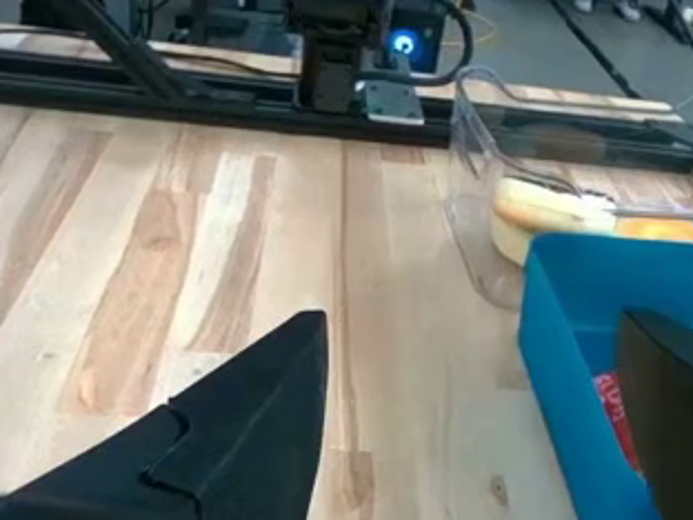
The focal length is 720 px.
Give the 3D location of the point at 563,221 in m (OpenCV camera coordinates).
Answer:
(0.134, -0.024, 0.436)

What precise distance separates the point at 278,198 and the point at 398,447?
241mm

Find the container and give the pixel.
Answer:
[605,185]

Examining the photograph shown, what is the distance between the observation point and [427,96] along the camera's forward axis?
0.70 m

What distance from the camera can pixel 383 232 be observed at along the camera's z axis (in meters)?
0.52

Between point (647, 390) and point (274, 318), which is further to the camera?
point (274, 318)

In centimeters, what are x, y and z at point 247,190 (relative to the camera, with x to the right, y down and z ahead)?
(-7.3, -5.3, 55.3)

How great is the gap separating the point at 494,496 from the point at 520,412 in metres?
0.06

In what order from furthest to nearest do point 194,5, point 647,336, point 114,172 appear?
point 194,5, point 114,172, point 647,336

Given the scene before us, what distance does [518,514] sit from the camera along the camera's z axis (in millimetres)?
338

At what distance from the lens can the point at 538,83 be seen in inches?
123.21

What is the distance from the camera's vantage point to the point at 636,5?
4.32m

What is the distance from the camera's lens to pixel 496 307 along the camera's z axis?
466 mm

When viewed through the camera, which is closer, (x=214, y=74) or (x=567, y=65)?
(x=214, y=74)

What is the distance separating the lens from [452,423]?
0.38 m

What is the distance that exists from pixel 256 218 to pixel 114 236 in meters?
0.09

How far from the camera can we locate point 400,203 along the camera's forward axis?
1.836 ft

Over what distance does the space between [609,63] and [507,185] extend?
337.4 cm
